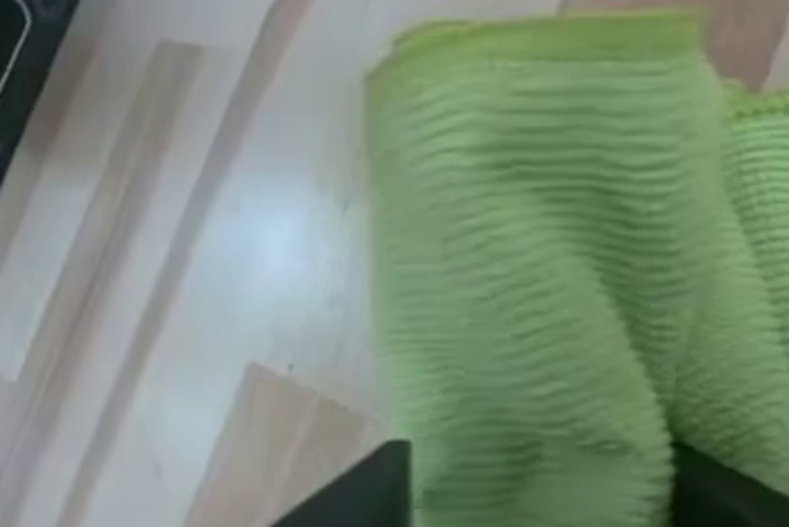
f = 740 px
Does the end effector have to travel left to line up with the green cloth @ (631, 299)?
No.

